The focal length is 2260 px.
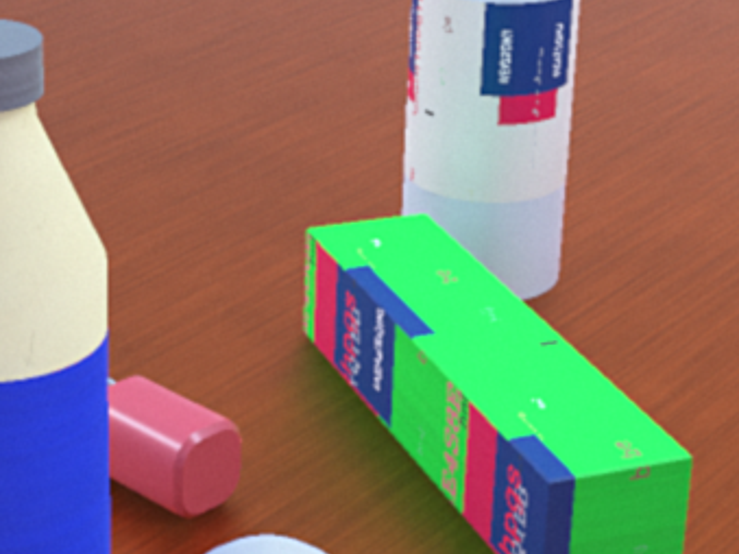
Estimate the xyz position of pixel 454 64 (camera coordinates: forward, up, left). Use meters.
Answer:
(0.796, 0.075, -0.030)

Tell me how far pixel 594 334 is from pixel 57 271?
32.6cm

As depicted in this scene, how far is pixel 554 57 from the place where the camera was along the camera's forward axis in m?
0.800

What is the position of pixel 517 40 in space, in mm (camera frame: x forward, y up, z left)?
(790, 83, -52)

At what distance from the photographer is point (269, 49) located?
3.562 ft

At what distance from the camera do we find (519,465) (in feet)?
2.121

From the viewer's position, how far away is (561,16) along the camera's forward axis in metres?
0.795

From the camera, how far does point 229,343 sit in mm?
793

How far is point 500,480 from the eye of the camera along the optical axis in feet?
2.167

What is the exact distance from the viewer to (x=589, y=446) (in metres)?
0.649

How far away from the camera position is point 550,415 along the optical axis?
0.665 metres
